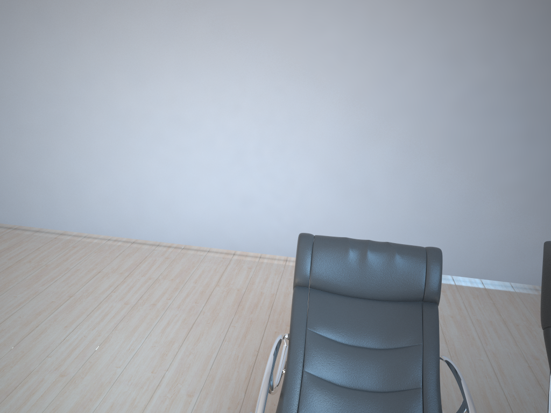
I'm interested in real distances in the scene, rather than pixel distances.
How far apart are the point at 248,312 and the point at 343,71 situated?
6.68 ft

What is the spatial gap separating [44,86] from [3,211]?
1.37 metres

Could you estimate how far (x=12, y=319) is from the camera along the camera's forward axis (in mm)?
3269

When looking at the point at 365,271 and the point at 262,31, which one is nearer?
the point at 365,271

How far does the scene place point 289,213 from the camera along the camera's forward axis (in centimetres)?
429

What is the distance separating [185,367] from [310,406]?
1119 millimetres

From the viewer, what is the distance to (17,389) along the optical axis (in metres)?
2.63

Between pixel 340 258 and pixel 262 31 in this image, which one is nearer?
pixel 340 258

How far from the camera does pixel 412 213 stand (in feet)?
13.5

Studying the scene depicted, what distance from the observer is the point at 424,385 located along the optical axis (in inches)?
80.8

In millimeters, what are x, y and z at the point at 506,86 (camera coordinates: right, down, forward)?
(1789, -929, 3702)

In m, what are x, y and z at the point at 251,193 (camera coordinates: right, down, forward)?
(-0.22, -0.12, 4.28)

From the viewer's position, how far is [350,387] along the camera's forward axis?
2109 millimetres

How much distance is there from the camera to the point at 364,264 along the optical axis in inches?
94.3

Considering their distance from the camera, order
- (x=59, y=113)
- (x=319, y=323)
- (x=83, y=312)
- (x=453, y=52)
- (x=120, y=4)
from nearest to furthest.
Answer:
(x=319, y=323) < (x=83, y=312) < (x=453, y=52) < (x=120, y=4) < (x=59, y=113)

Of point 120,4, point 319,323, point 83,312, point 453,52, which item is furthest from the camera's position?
point 120,4

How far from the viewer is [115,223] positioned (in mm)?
4586

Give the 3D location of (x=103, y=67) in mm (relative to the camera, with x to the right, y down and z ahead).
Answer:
(-1494, -1205, 4135)

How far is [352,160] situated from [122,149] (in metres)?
2.06

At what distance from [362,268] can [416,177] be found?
73.7 inches

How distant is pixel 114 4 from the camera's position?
13.0ft

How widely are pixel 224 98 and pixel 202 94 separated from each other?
0.19 meters

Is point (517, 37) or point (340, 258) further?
point (517, 37)
